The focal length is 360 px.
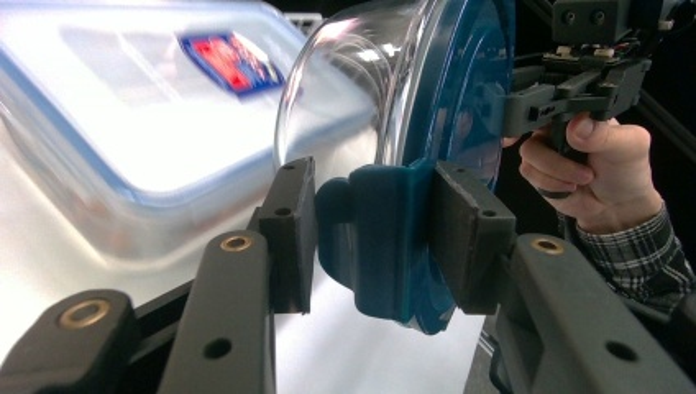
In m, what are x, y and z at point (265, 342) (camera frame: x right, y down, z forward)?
(-0.012, 0.021, 0.052)

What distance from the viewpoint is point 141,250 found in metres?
0.361

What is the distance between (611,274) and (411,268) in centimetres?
31.9

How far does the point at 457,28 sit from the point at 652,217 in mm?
284

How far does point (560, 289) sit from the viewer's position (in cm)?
6.1

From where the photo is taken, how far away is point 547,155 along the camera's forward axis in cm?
27.5

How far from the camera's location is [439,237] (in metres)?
0.101

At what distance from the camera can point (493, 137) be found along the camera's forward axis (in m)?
0.194

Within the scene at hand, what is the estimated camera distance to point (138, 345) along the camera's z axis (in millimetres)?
61

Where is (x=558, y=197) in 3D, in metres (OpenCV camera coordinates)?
(0.176, 0.000, 0.296)

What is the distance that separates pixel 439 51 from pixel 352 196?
0.054 metres

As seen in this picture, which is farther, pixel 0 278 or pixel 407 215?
pixel 0 278

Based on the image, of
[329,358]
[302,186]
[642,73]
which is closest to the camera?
[302,186]

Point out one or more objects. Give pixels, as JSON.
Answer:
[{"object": "blue-rimmed plastic container", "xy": [99, 155]}, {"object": "red-and-blue label", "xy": [232, 63]}]

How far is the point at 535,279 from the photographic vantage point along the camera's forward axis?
0.064m

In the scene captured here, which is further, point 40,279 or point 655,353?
point 40,279

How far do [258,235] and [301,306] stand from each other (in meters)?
0.022

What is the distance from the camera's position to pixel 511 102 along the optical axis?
191 millimetres
